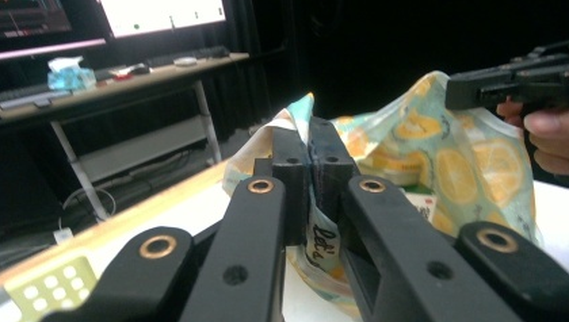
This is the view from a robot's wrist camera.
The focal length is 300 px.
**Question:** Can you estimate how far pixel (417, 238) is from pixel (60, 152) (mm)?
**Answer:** 1705

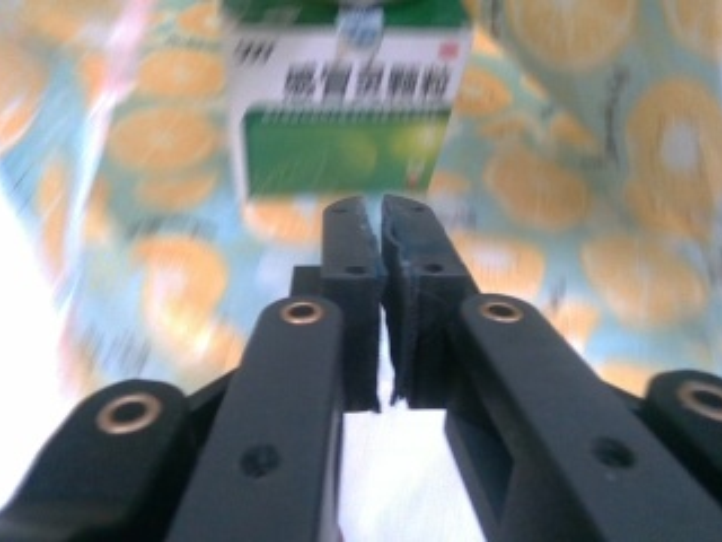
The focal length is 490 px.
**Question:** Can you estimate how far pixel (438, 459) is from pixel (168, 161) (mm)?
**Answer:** 160

